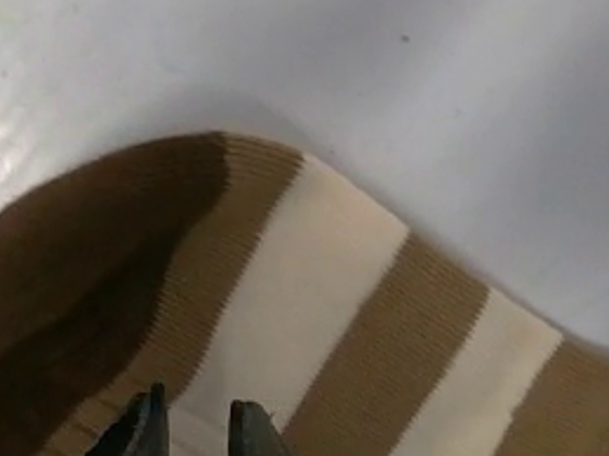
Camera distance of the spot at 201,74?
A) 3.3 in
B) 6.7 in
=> B
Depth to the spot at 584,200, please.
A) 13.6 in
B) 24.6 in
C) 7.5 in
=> C
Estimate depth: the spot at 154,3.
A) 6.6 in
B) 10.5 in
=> A
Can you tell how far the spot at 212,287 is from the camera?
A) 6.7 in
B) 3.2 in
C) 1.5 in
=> A
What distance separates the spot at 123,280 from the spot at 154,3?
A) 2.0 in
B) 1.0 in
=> A
